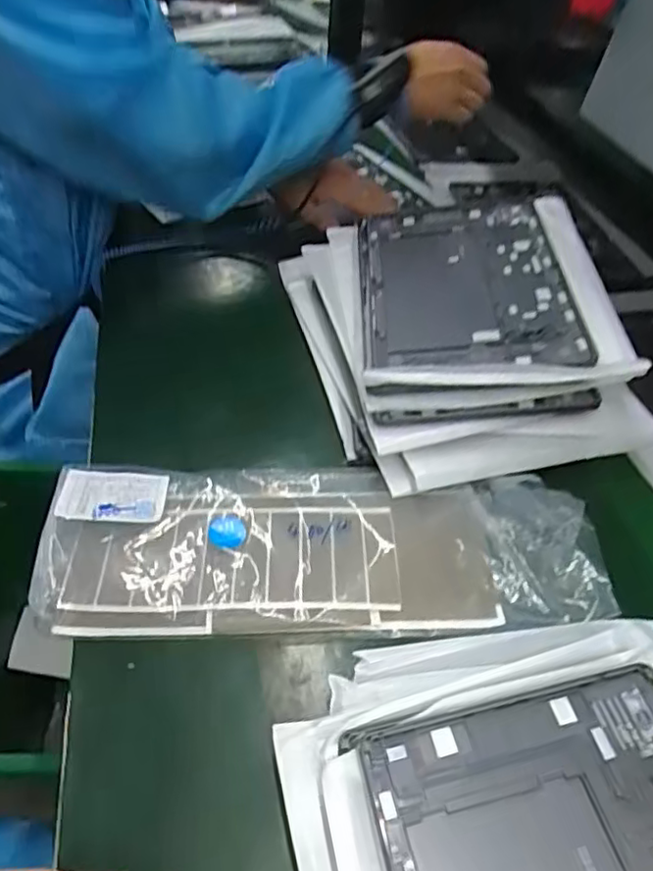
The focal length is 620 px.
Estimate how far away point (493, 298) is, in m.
0.54
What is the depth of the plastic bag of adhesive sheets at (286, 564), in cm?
42.6
